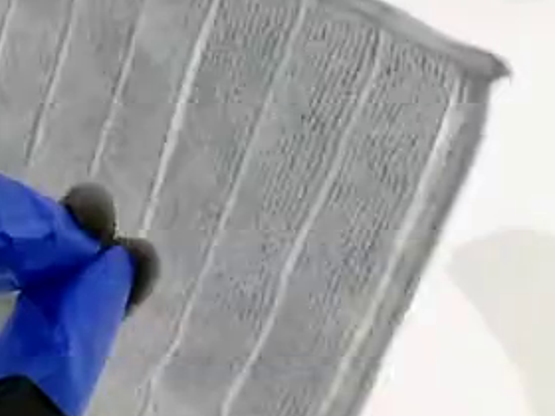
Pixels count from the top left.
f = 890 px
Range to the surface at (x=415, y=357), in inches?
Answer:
About 8.8 inches.
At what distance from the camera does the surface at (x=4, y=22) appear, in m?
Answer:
About 0.269 meters.
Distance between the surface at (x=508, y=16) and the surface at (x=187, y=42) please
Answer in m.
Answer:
About 0.084 meters.
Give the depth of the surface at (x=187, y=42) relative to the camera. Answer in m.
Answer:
About 0.238 meters.
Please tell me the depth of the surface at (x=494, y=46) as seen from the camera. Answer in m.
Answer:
About 0.202 meters.
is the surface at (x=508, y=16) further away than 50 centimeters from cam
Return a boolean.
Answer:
False
